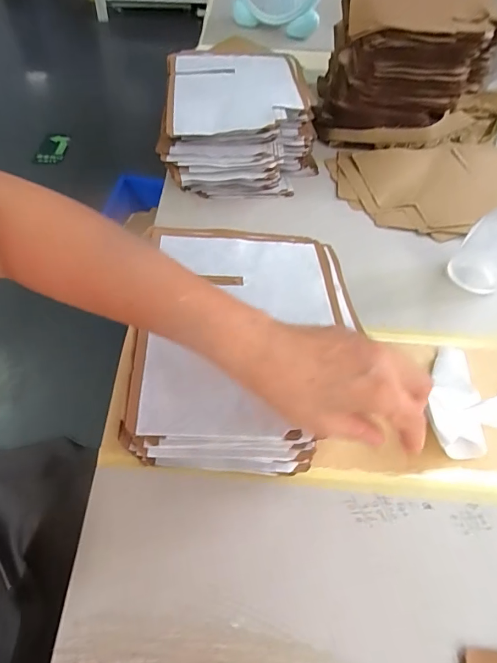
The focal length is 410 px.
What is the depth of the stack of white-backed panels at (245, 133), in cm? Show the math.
Edge pixels: (159, 131), (314, 131)
Real span ≈ 24.1 cm
Span in pixels = 314 - 159 = 155 px
Depth = focal length × real span / span in pixels = 410 × 24.1 / 155 = 63.7 cm
